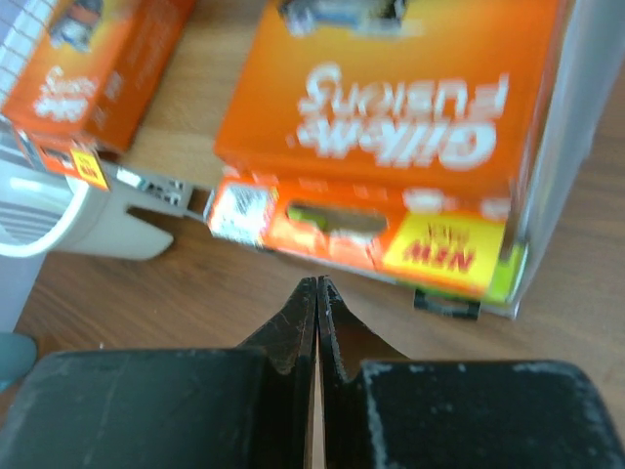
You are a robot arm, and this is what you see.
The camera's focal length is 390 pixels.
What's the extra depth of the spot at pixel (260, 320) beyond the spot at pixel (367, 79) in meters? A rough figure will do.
0.32 m
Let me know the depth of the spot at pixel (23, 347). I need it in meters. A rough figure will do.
0.59 m
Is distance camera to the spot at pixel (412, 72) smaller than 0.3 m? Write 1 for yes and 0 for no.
1
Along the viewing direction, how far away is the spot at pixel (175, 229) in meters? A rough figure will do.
0.53 m
